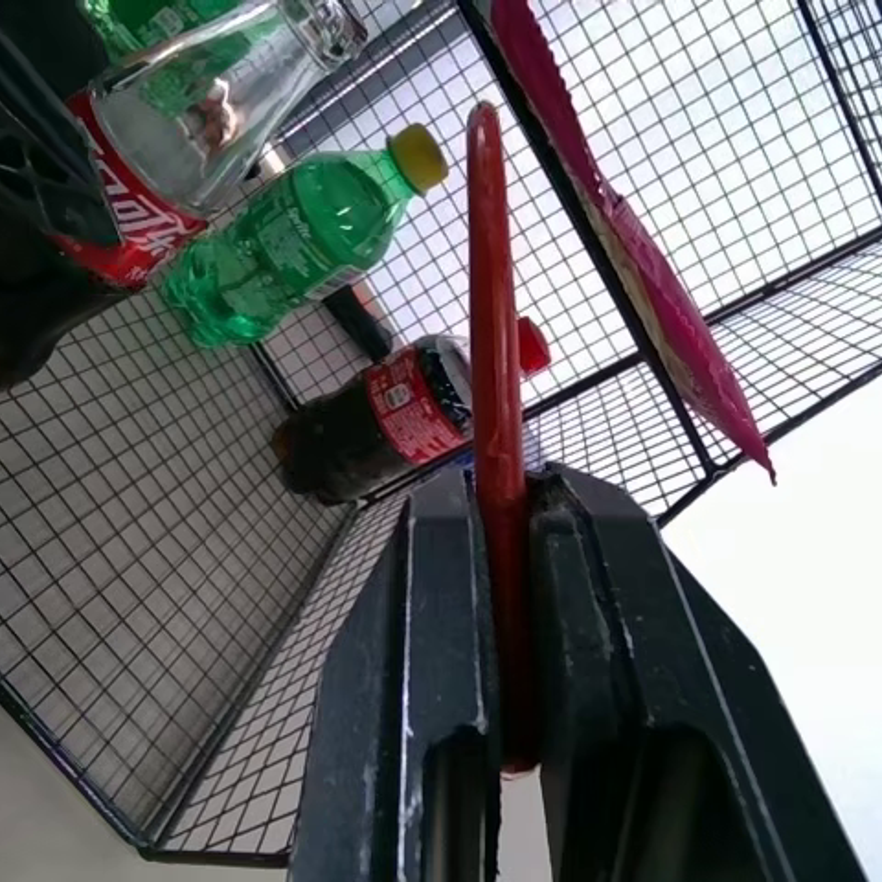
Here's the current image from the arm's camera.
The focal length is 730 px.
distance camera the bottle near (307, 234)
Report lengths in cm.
34.7 cm
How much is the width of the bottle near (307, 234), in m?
0.058 m
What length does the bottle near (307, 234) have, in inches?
6.0 in
